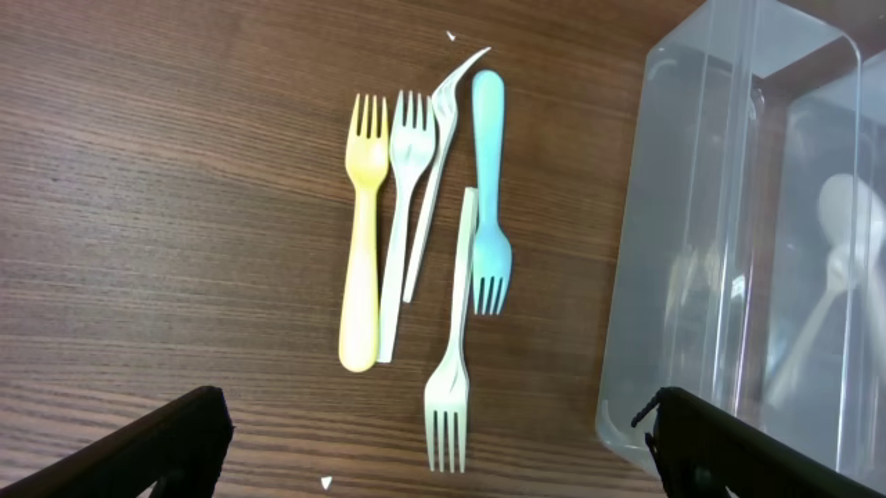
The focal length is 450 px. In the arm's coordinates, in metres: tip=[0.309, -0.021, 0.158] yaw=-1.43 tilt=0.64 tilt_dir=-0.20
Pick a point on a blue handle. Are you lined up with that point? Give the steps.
Blue handle: pixel (487, 91)
Spot straight below the gripper: (370, 347)
Offset right in the image ≈ 0.071 m
Offset up in the image ≈ 0.163 m
Image right, in the arm's axes = (cos(yaw), sin(yaw)) = (cos(-1.43), sin(-1.43)) = (0.140, -0.990)
Image up, in the arm's axes = (-sin(yaw), cos(yaw)) = (0.990, 0.140)
Move = offset right × image right + offset up × image up = 0.071 × (0.140, -0.990) + 0.163 × (0.990, 0.140) = (0.171, -0.047) m
Target = tip + move = (0.309, -0.021) + (0.171, -0.047) = (0.480, -0.068) m
Distance to move = √(0.171² + (-0.047)²) = 0.177 m
Lined up (within 0.02 m)? 0.177 ≥ 0.02, so no
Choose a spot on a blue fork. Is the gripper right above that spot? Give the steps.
Blue fork: pixel (490, 242)
Spot straight below the gripper: (370, 347)
Offset right in the image ≈ 0.071 m
Offset up in the image ≈ 0.063 m
Image right, in the arm's axes = (cos(yaw), sin(yaw)) = (cos(-1.43), sin(-1.43)) = (0.140, -0.990)
Image up, in the arm's axes = (-sin(yaw), cos(yaw)) = (0.990, 0.140)
Move = offset right × image right + offset up × image up = 0.071 × (0.140, -0.990) + 0.063 × (0.990, 0.140) = (0.072, -0.061) m
Target = tip + move = (0.309, -0.021) + (0.072, -0.061) = (0.381, -0.082) m
Distance to move = √(0.072² + (-0.061)²) = 0.094 m
Lined up (within 0.02 m)? 0.094 ≥ 0.02, so no
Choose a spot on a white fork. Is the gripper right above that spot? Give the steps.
White fork: pixel (447, 388)
Spot straight below the gripper: (370, 347)
Offset right in the image ≈ 0.046 m
Offset up in the image ≈ -0.024 m
Image right, in the arm's axes = (cos(yaw), sin(yaw)) = (cos(-1.43), sin(-1.43)) = (0.140, -0.990)
Image up, in the arm's axes = (-sin(yaw), cos(yaw)) = (0.990, 0.140)
Move = offset right × image right + offset up × image up = 0.046 × (0.140, -0.990) + (-0.024) × (0.990, 0.140) = (-0.017, -0.049) m
Target = tip + move = (0.309, -0.021) + (-0.017, -0.049) = (0.292, -0.070) m
Distance to move = √((-0.017)² + (-0.049)²) = 0.052 m
Lined up (within 0.02 m)? 0.052 ≥ 0.02, so no
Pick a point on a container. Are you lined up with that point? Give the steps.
Container: pixel (762, 122)
Spot straight below the gripper: (370, 347)
Offset right in the image ≈ 0.306 m
Offset up in the image ≈ 0.173 m
Image right, in the arm's axes = (cos(yaw), sin(yaw)) = (cos(-1.43), sin(-1.43)) = (0.140, -0.990)
Image up, in the arm's axes = (-sin(yaw), cos(yaw)) = (0.990, 0.140)
Move = offset right × image right + offset up × image up = 0.306 × (0.140, -0.990) + 0.173 × (0.990, 0.140) = (0.214, -0.279) m
Target = tip + move = (0.309, -0.021) + (0.214, -0.279) = (0.523, -0.300) m
Distance to move = √(0.214² + (-0.279)²) = 0.352 m
Lined up (within 0.02 m)? 0.352 ≥ 0.02, so no
